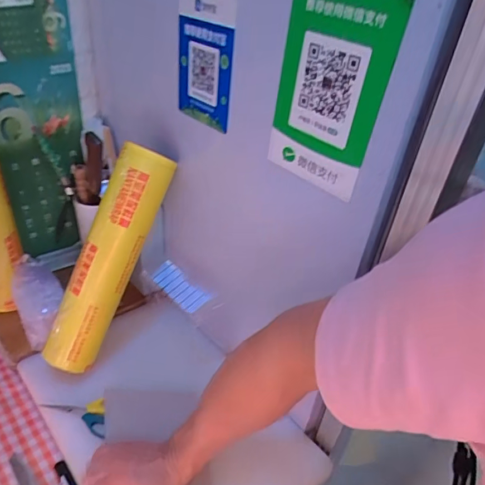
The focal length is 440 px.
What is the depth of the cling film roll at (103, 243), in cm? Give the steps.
Opposite edges: (152, 151), (62, 370)
Physical span ≈ 37.4 cm
Span in the image = sqrt((152 - 62)^2 + (370 - 151)^2) = 237 px
Distance from the camera = focal length * physical span / span in the image = 440 * 37.4 / 237 = 69.4 cm
